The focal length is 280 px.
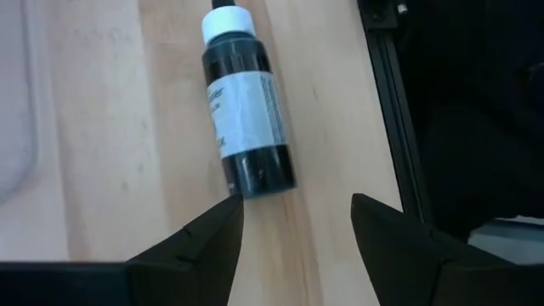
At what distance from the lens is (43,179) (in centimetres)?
13.4

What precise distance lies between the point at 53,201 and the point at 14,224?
0.061 ft

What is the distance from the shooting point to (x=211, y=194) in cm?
15.1

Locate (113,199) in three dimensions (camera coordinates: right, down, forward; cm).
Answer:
(-8.3, 2.2, 14.0)

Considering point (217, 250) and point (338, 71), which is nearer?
point (217, 250)

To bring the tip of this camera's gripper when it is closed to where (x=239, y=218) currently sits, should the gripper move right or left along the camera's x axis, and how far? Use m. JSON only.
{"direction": "left", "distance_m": 0.022}

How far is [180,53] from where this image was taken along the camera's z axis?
158mm

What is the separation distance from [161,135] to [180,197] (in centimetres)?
3.5

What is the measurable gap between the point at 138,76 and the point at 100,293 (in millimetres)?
141

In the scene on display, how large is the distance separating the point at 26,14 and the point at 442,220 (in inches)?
10.74

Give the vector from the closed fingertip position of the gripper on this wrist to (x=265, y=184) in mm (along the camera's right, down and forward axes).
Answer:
(-14, -6, 17)

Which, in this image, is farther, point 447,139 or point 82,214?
point 447,139

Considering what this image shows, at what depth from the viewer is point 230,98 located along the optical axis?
0.425ft

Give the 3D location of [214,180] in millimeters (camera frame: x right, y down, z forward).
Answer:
(-33, 14, 153)

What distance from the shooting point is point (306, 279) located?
0.517 ft

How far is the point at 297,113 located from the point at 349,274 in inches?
4.03

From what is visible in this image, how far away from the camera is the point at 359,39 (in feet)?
0.61

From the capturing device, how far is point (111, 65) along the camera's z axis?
148 millimetres

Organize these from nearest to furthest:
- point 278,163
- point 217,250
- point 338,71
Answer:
point 217,250 < point 278,163 < point 338,71

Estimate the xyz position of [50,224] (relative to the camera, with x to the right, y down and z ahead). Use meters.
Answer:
(-0.109, 0.034, 0.132)

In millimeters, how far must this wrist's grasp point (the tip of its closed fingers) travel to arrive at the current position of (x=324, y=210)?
61

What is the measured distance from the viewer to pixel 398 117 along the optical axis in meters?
0.18

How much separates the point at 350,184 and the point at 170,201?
0.11m

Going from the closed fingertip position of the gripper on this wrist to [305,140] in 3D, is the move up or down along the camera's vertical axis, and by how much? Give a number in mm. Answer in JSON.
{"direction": "up", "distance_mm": 28}

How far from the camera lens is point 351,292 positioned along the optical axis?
0.16m

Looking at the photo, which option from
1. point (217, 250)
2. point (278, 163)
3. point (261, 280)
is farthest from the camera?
point (261, 280)

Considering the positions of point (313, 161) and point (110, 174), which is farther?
point (313, 161)
